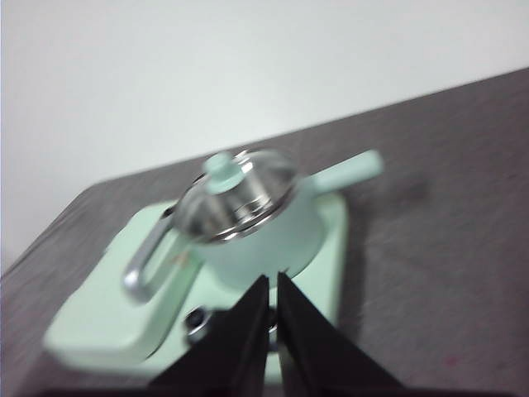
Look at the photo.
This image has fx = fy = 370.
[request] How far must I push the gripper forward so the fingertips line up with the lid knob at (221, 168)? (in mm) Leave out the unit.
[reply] 278
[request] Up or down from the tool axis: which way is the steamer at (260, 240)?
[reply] down
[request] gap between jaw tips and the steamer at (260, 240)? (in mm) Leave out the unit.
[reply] 247
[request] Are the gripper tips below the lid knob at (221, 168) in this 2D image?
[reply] yes
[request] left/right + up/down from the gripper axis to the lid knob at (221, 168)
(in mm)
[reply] left: 54 / down: 43
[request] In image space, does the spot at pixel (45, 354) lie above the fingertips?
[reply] no
